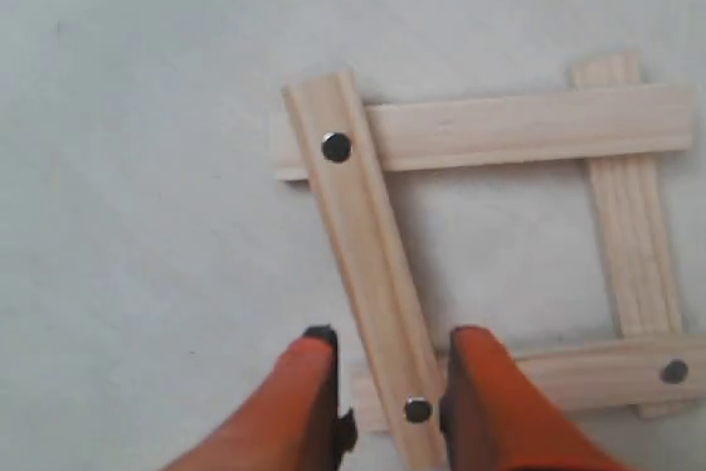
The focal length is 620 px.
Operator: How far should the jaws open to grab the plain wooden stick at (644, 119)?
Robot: approximately 1.6 centimetres
